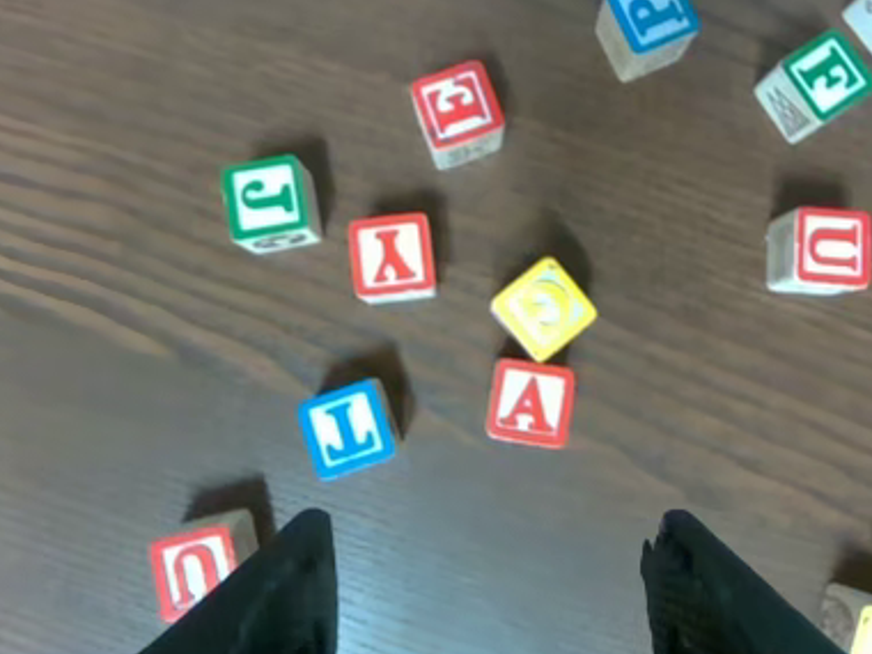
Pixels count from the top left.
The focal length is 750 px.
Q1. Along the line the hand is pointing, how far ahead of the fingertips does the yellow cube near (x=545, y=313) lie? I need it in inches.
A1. 7.2

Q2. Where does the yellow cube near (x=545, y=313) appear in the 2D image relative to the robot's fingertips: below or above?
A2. above

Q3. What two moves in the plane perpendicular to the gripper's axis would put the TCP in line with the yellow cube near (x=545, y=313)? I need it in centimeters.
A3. 2.2 to the right / 6.2 down

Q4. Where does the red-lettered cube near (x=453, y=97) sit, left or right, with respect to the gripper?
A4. left

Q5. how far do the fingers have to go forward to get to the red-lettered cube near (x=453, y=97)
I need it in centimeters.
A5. 22.6

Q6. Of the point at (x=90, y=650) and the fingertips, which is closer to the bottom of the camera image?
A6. the point at (x=90, y=650)

